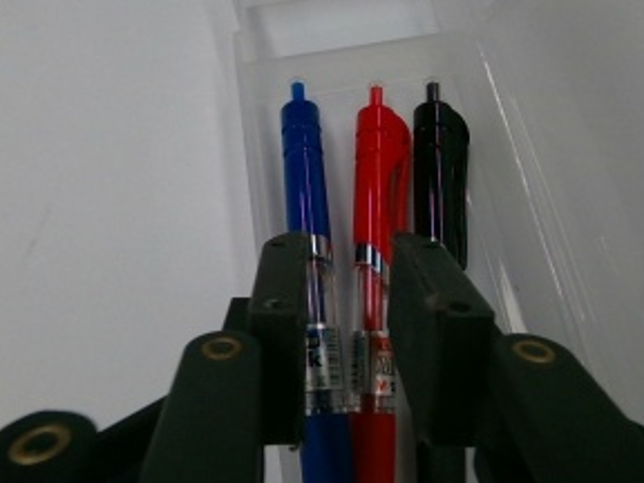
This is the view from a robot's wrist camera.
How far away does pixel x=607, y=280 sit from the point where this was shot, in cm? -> 13.7
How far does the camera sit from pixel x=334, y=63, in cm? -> 16.0
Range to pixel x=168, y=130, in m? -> 0.155
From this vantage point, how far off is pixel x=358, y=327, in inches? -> 4.2
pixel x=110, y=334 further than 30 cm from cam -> No
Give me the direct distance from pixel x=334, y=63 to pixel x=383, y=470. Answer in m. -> 0.123
